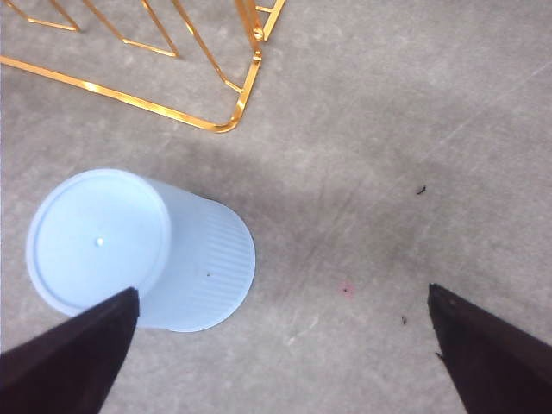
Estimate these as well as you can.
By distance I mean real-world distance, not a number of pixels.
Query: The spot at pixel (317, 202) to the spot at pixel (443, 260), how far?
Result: Roughly 0.084 meters.
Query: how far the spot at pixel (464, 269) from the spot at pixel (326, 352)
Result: Roughly 0.096 meters.
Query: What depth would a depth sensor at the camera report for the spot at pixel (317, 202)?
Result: Roughly 0.250 meters.
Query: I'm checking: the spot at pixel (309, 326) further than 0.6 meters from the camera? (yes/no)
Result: No.
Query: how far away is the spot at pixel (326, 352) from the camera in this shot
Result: Roughly 0.231 meters.
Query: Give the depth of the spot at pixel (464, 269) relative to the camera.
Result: Roughly 0.234 meters.
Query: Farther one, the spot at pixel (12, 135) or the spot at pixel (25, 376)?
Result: The spot at pixel (12, 135).
